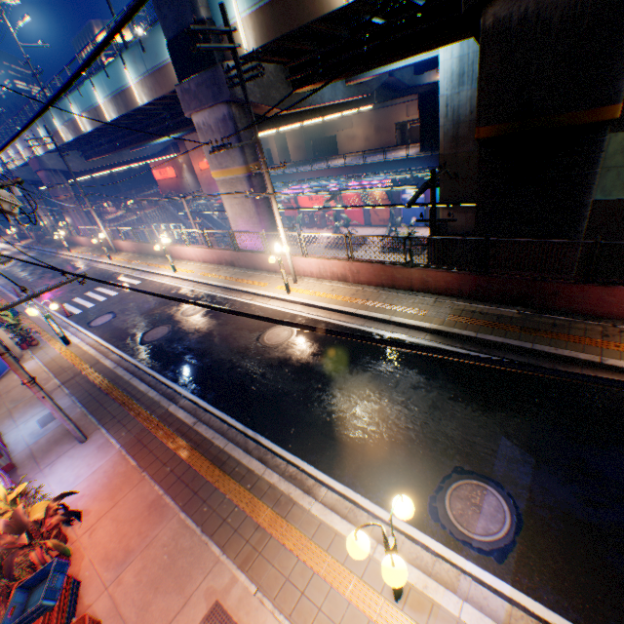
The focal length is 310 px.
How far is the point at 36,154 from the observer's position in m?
34.8

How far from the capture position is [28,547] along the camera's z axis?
636 centimetres

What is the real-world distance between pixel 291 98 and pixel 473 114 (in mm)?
9945

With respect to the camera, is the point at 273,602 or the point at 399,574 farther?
the point at 273,602

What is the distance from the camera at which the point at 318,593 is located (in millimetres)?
4984

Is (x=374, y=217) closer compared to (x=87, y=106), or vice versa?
(x=87, y=106)

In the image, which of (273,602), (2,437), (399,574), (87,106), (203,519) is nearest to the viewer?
(399,574)

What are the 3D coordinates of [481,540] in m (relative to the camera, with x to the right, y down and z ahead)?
(2.87, 3.87, 5.29)

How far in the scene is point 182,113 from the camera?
74.2ft

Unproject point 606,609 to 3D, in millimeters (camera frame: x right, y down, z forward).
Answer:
(4103, 4143, 4340)

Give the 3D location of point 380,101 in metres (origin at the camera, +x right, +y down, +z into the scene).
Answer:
(5.79, -17.70, 26.28)

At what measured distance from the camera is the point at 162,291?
18438 millimetres

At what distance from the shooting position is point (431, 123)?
36.6m

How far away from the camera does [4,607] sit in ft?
18.0

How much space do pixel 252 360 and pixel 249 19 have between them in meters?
13.6

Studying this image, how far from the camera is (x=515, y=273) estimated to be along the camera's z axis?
9.45 meters

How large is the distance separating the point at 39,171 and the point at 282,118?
33.1m

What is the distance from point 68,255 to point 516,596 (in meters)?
41.3

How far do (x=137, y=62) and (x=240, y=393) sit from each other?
20.0 m

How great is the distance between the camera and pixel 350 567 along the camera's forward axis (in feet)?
17.0

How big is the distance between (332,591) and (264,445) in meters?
3.42

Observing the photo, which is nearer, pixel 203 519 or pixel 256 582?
pixel 256 582

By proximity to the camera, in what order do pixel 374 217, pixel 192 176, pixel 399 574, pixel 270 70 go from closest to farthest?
pixel 399 574, pixel 270 70, pixel 374 217, pixel 192 176
